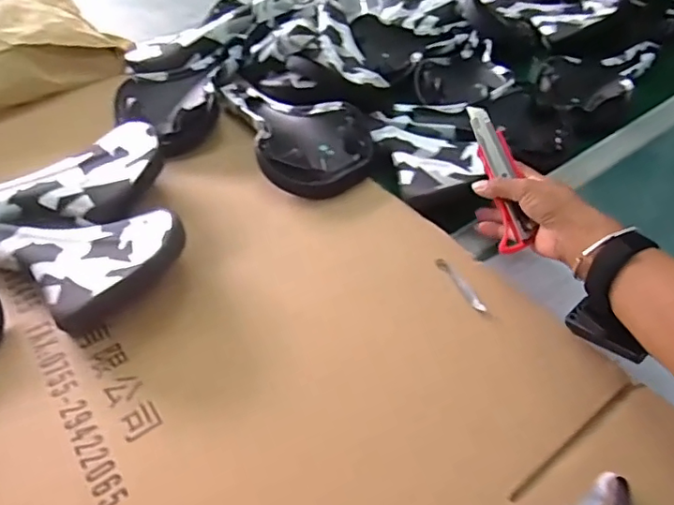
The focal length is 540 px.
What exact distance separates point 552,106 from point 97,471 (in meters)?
0.652

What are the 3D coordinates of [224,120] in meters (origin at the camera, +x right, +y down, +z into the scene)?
(-0.149, -0.179, 0.762)

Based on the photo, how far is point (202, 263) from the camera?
566mm

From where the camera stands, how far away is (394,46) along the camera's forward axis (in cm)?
86.6

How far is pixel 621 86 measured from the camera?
718mm

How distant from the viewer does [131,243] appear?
526 millimetres

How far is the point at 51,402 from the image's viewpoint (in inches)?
18.71

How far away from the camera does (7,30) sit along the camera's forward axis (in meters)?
0.792

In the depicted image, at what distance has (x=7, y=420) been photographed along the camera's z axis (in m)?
0.467

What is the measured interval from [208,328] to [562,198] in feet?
1.103

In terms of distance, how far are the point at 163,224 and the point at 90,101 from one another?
40.2cm

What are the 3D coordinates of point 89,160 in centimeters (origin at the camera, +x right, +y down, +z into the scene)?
(-27.2, -10.3, 64.7)

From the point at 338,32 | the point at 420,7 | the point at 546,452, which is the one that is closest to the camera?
the point at 546,452

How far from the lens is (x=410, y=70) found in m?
0.810

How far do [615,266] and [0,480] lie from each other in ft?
1.602

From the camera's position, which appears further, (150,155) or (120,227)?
(150,155)

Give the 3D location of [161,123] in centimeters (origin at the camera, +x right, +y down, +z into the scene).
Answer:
(-22.0, -16.5, 72.7)

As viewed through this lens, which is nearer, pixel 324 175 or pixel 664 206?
pixel 324 175

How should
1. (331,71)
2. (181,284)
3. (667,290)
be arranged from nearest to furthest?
(667,290)
(181,284)
(331,71)

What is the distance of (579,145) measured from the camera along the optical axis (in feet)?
2.197

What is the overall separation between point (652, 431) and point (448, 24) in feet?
2.538

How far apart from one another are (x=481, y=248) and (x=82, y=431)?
0.392 metres
